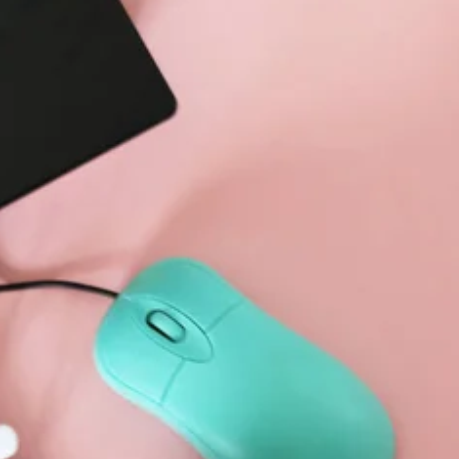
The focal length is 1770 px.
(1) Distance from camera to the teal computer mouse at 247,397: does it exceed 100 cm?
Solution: Nope
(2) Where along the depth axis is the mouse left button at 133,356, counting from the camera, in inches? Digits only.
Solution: 23.0
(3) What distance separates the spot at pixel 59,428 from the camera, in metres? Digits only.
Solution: 0.603
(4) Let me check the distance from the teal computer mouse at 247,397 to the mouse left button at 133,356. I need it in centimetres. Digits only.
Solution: 4.0
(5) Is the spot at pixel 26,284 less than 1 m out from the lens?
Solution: Yep
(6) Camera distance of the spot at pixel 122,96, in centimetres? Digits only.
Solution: 59.0
